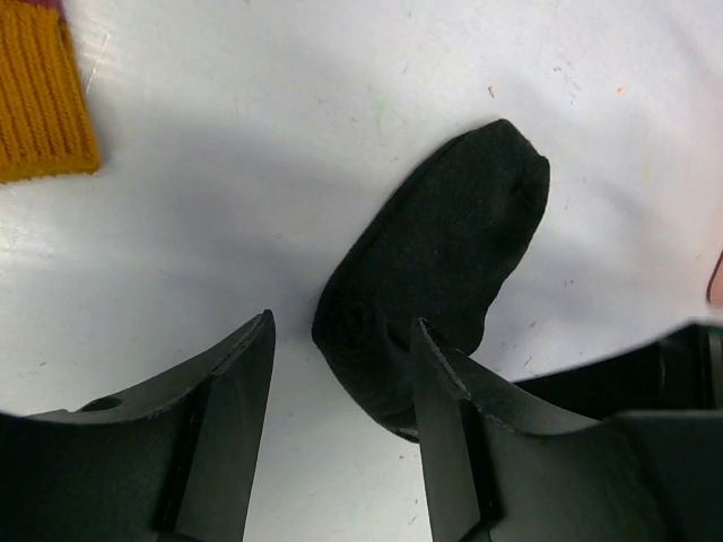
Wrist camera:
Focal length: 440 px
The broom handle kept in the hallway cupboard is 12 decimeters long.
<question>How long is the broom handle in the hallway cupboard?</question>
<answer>The broom handle is 12 decimeters long.</answer>
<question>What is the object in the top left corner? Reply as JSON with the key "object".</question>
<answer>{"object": "mustard-yellow ribbed knit fabric"}</answer>
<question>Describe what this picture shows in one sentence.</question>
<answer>A dark, folded piece of fabric that looks like a sock lies on a white surface near a gripper, with part of another fabric item at the edge of the view.</answer>
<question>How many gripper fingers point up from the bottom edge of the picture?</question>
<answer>Two fingers</answer>
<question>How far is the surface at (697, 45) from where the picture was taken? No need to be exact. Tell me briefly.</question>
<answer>Approximately 29 cm.</answer>
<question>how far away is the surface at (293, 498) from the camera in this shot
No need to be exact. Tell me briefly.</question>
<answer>It's about 22 cm away.</answer>
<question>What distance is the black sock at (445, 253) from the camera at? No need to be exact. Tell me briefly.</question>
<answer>22 cm, roughly.</answer>
